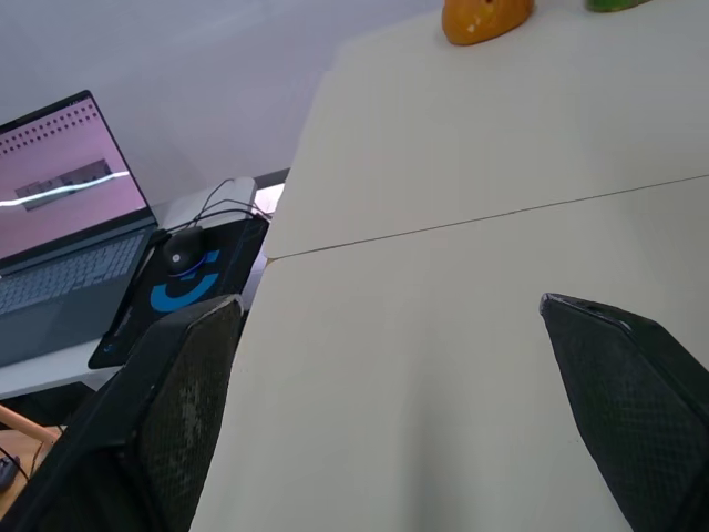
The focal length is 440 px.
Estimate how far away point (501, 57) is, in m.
0.39
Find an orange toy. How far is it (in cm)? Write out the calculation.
Pixel: (487, 17)
Endpoints: (441, 23), (523, 23)
Apparent size = 523 - 441 = 82 px
Actual size ≈ 7.8 cm
Distance = focal length · actual size / apparent size = 440 · 7.8 / 82 = 41.9 cm
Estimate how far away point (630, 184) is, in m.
0.23
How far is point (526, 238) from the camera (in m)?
0.23
